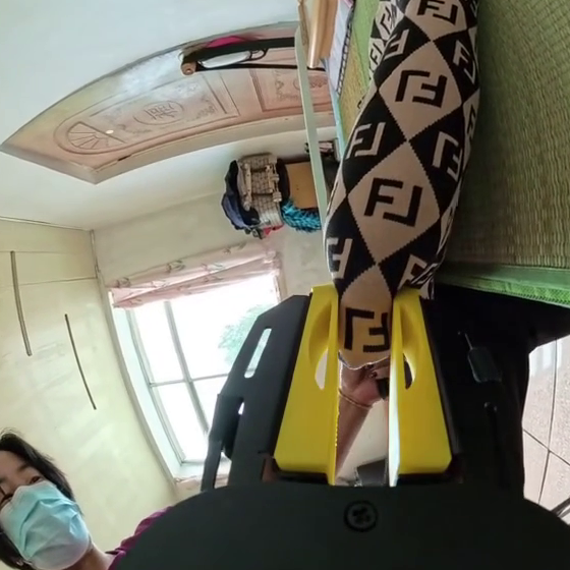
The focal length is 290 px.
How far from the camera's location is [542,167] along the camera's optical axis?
0.14m

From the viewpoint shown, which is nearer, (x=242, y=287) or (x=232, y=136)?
(x=232, y=136)

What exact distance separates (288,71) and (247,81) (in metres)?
0.25

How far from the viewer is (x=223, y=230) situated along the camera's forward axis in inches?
130.18

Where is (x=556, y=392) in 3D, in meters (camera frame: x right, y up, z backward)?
(0.963, -0.400, -0.681)

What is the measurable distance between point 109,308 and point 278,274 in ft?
7.58

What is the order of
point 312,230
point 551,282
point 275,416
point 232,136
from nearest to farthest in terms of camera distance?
point 275,416 < point 551,282 < point 232,136 < point 312,230

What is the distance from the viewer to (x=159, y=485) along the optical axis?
140.25 inches

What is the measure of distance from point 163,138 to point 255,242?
1542 millimetres

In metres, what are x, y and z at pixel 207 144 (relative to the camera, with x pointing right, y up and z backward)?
(-0.662, 1.093, -2.155)

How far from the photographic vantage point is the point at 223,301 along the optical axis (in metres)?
3.63

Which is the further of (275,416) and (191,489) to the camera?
(191,489)

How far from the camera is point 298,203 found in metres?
2.54

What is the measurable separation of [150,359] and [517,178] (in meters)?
4.42

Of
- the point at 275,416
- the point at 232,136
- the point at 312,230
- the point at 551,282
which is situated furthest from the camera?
the point at 312,230

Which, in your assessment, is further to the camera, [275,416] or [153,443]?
[153,443]

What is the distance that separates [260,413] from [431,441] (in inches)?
1.74

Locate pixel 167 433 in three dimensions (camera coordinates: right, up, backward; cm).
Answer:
(-191.5, -217.6, -401.0)

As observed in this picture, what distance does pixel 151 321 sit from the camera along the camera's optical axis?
3.79 metres

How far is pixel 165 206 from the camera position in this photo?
3.29 metres

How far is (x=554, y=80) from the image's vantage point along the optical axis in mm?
107

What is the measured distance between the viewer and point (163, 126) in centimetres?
185.6

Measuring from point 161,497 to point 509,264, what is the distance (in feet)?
16.30
